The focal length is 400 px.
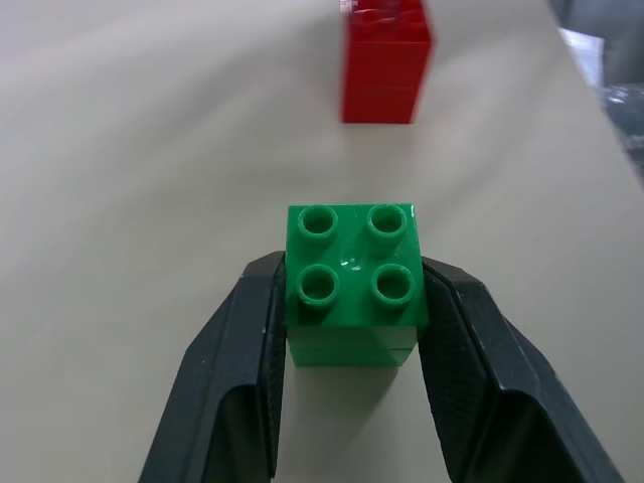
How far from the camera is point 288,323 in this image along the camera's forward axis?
0.285ft

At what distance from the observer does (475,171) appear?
0.528 ft

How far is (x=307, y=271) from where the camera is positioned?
87mm

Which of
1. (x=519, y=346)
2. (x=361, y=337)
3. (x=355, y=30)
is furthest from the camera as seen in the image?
(x=355, y=30)

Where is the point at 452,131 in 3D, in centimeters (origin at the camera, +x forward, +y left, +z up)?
(17.4, -5.7, 4.9)

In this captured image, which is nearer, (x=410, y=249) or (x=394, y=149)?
(x=410, y=249)

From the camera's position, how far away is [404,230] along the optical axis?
3.53 inches

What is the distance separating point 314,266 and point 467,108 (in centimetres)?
13.4

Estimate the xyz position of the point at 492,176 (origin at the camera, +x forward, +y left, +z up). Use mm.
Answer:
(159, -69, 27)

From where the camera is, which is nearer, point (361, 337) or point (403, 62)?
point (361, 337)

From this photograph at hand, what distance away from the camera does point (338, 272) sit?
0.298 ft

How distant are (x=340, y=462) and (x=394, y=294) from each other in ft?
0.148

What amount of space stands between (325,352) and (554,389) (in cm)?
5.4

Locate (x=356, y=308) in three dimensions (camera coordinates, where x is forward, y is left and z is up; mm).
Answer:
(86, -8, -14)

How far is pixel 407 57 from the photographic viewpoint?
151 millimetres

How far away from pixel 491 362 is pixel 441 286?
20 mm

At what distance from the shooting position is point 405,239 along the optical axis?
93 millimetres

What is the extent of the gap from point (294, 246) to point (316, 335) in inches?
0.85

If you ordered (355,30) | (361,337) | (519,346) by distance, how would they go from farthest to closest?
(355,30) > (361,337) > (519,346)

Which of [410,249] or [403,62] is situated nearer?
[410,249]

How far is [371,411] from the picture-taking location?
10.2cm

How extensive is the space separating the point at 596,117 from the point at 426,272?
0.154 metres

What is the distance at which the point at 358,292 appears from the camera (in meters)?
0.088
